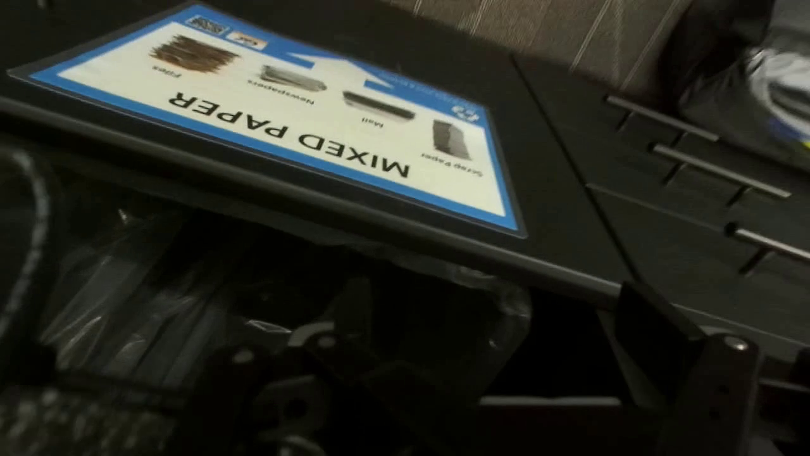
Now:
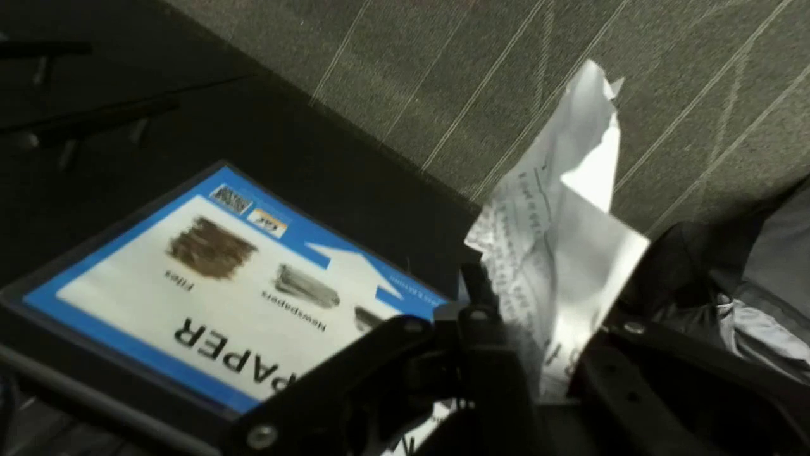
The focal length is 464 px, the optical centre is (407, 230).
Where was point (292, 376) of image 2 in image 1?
[284, 127]
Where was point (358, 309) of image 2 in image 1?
[346, 92]
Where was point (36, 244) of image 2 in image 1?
[31, 48]
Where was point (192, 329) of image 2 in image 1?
[185, 98]
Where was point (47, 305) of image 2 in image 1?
[52, 80]
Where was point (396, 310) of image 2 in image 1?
[386, 94]
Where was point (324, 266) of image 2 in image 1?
[308, 67]
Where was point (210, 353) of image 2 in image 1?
[204, 112]
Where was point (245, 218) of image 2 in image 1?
[224, 37]
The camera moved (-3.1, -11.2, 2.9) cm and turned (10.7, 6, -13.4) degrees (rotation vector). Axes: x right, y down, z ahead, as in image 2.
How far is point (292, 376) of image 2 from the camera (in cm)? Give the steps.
Same point in image 1: (284, 127)
Lens distortion: small
With the camera's turn undone = (284, 127) rotated by (-10.7, -6, 13.4) degrees = (253, 182)
Parallax in y = 182 - 376 = -194 px
Pixels from centre = 182 - 230 = -48 px
Depth = (focal length * move down - pixels from centre * move ahead) / parallax = (464 * (-11.2) - (-48) * 2.9) / (-194) = (-5196.8 - (-139.2)) / (-194) = -5057.6 / (-194) = 26.1 cm
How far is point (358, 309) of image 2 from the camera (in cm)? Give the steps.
Same point in image 1: (346, 92)
Lens distortion: small
With the camera's turn undone = (346, 92) rotated by (-10.7, -6, 13.4) degrees = (323, 165)
Parallax in y = 165 - 309 = -144 px
Pixels from centre = 165 - 230 = -65 px
Depth = (focal length * move down - pixels from centre * move ahead) / parallax = (464 * (-11.2) - (-65) * 2.9) / (-144) = (-5196.8 - (-188.5)) / (-144) = -5008.3 / (-144) = 34.8 cm
